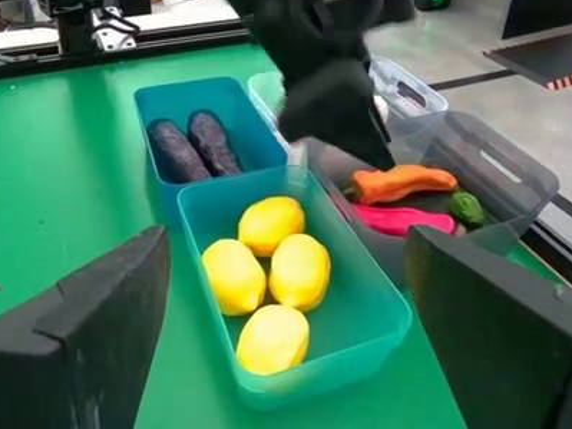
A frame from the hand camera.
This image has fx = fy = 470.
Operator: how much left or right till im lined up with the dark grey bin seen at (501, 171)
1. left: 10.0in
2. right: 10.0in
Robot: 2
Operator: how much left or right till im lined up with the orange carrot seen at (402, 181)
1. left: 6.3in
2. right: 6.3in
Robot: 2
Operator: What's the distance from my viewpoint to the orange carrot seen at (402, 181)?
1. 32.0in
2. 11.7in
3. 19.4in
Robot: 3
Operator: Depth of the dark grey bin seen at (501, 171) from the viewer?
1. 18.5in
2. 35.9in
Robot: 1
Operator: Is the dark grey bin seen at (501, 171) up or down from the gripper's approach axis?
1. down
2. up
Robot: 1
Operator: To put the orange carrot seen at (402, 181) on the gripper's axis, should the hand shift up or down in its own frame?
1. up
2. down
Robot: 2
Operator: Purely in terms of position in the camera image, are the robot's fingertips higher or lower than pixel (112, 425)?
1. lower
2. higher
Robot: 2
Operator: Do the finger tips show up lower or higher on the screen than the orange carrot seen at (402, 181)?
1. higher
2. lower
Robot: 2
